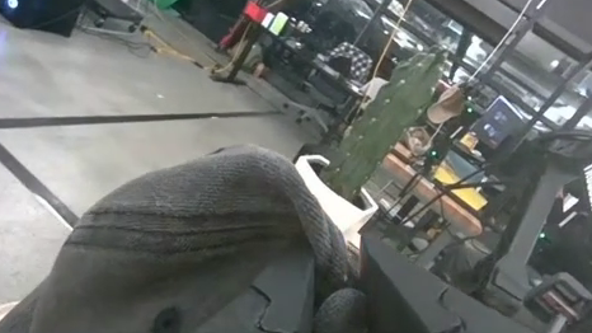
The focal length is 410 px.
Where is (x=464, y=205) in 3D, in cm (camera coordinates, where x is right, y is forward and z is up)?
(80.6, 195.1, -18.6)

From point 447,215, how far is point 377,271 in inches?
74.97

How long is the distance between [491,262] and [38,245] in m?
1.473

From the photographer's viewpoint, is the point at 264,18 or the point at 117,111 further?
the point at 264,18

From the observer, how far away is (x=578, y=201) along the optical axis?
61.7 cm

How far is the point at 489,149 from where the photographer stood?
10.692 feet

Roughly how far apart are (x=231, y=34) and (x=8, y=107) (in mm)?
3408

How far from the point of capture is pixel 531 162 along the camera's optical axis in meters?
0.702

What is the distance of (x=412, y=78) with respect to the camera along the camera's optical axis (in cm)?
54.5

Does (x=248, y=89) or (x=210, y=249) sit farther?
(x=248, y=89)

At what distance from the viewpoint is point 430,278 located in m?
0.077

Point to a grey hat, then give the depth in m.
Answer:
(197,237), 0.107 m

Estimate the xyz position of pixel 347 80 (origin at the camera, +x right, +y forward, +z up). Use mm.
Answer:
(579, 4663, 960)

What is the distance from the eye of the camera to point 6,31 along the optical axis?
8.863 feet

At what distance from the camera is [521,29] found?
4.230m

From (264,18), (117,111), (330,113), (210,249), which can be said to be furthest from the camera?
(330,113)

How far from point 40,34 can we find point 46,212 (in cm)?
191.9

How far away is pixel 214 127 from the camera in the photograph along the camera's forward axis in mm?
3334
